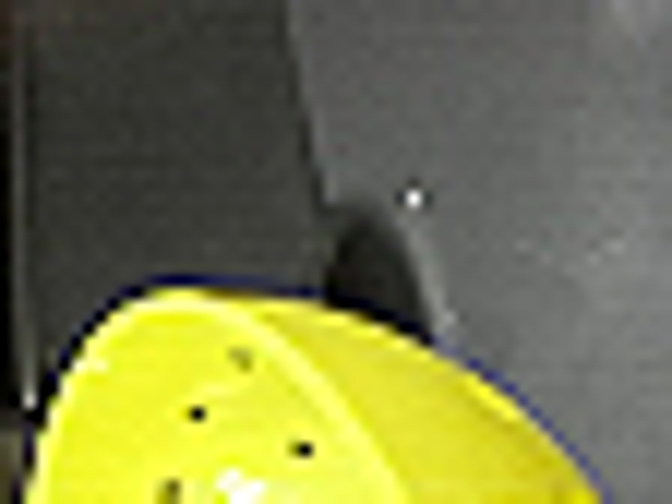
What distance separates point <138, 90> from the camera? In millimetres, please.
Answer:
586 mm
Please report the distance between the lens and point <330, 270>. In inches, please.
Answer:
17.9 in
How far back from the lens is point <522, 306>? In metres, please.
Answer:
0.426 m
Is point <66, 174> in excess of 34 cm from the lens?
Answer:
yes
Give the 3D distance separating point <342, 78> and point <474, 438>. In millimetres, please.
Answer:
349 mm
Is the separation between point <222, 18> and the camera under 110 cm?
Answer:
yes
